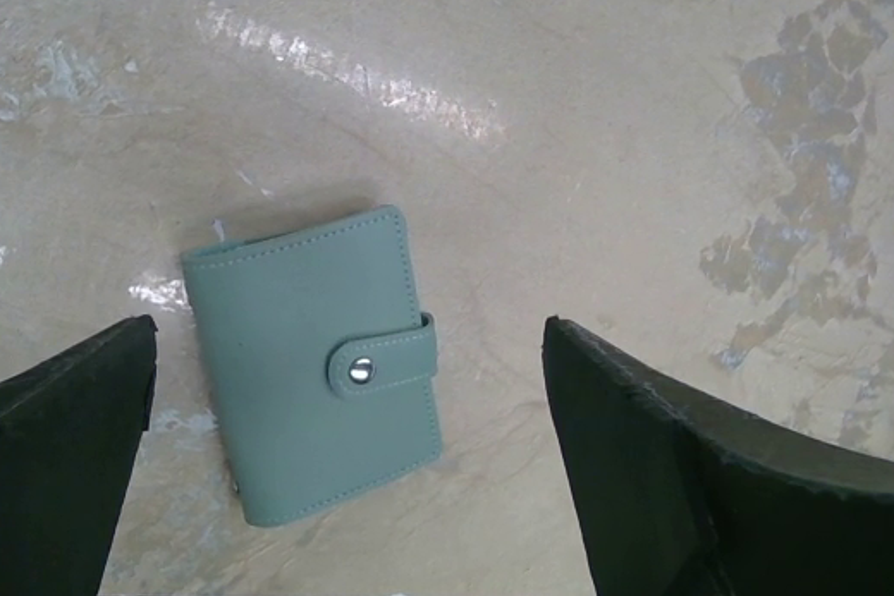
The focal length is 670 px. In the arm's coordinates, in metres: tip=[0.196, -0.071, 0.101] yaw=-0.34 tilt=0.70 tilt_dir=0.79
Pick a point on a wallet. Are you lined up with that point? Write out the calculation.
Wallet: at (317, 340)
Spot straight below the gripper: (277, 244)
Offset right in the picture ≈ 0.012 m
Offset up in the picture ≈ -0.035 m
Picture right, in the arm's axes = (cos(yaw), sin(yaw)) = (cos(-0.34), sin(-0.34)) = (0.943, -0.333)
Picture up, in the arm's axes = (-sin(yaw), cos(yaw)) = (0.333, 0.943)
Move = offset right * picture right + offset up * picture up = 0.012 * (0.943, -0.333) + (-0.035) * (0.333, 0.943) = (0.000, -0.037) m
Goal = tip + move = (0.196, -0.071) + (0.000, -0.037) = (0.196, -0.108) m
Length of the move = sqrt(0.000^2 + (-0.037)^2) = 0.037 m
Lined up (within 0.02 m)? 0.037 >= 0.02, so no
